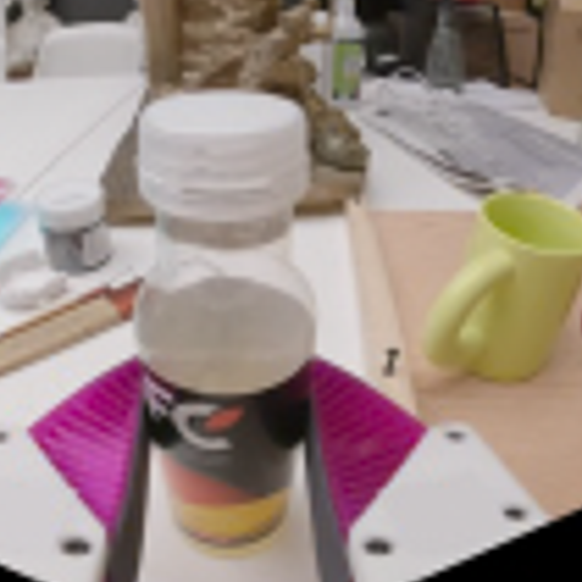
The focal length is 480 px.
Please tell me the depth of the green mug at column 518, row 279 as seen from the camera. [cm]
24.2
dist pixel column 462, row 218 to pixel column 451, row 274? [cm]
10.1
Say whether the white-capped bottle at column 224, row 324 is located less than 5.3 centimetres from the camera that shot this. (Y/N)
N
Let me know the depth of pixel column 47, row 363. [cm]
28.2
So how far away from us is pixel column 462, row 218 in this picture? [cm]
45.8
